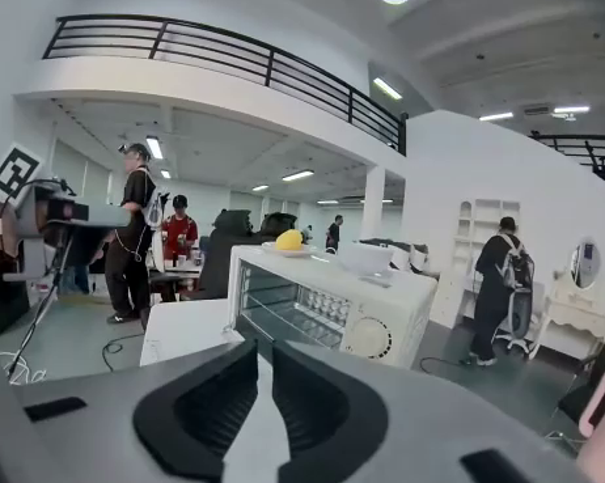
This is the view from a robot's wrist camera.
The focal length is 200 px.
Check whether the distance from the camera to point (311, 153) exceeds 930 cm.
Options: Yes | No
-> No
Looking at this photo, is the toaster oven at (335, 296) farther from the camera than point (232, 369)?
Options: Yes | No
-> Yes
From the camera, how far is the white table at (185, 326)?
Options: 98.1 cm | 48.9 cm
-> 48.9 cm
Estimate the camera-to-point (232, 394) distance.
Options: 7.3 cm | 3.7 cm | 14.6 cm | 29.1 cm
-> 7.3 cm
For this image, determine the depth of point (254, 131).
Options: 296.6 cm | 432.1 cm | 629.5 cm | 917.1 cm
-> 296.6 cm
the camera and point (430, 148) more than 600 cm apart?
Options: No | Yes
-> No
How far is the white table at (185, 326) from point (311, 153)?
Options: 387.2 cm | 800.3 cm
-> 387.2 cm
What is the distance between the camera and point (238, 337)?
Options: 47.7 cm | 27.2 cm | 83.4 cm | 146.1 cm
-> 47.7 cm
